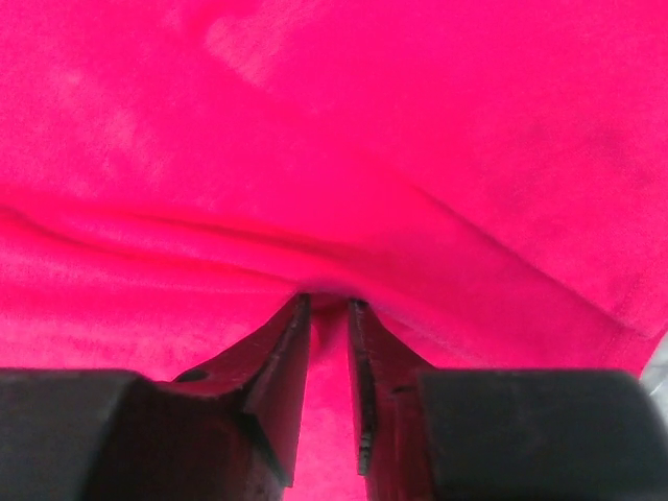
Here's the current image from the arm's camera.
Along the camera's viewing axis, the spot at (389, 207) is thirteen centimetres out.
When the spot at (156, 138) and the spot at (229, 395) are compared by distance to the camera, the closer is the spot at (229, 395).
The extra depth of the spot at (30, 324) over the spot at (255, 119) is three centimetres.
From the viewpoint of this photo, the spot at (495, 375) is three centimetres away.
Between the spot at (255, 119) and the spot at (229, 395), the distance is eight centimetres.
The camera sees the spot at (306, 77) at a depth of eleven centimetres.
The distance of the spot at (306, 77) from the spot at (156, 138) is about four centimetres.
